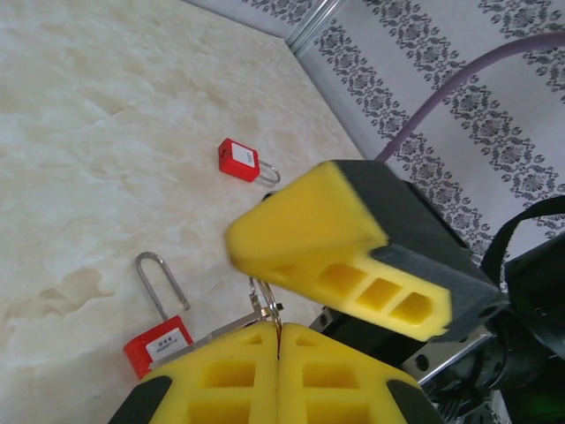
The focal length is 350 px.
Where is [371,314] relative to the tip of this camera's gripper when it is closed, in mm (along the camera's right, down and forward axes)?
(25, -8, -1)

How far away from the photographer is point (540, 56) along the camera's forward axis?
0.561 meters

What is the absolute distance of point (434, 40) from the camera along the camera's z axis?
0.651 metres

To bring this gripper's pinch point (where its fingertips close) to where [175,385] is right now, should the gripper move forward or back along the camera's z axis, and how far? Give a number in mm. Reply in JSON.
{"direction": "back", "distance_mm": 32}

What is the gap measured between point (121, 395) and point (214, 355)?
191 mm

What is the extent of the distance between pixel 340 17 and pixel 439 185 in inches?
16.62

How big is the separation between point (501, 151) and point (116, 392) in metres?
0.679

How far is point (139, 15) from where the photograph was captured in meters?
0.465

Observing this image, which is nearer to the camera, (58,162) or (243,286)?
(58,162)

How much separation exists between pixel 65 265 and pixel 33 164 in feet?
0.284

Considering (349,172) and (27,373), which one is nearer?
(349,172)

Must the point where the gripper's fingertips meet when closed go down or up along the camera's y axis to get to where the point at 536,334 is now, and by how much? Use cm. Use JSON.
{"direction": "down", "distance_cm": 2.1}

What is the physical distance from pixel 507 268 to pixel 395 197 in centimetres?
12.0

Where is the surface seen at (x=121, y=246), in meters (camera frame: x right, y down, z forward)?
(-0.123, 0.025, 0.275)

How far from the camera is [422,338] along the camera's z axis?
98 millimetres

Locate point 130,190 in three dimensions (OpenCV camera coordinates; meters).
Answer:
(-0.130, -0.022, 0.307)

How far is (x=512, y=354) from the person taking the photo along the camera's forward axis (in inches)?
6.68

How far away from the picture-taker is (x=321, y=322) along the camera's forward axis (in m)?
0.184

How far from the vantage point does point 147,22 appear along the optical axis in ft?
1.537

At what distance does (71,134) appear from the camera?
29.9cm

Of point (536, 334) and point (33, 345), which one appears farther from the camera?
point (33, 345)

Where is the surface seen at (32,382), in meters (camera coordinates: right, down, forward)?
(-0.139, 0.095, 0.196)

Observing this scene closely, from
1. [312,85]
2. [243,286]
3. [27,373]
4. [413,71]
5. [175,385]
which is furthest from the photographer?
[312,85]

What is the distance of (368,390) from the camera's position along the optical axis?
0.061m

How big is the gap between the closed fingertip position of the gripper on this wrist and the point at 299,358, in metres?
0.023

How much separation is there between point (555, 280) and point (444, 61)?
618 mm

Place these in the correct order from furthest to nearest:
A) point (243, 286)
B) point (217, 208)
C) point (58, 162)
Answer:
point (217, 208), point (243, 286), point (58, 162)
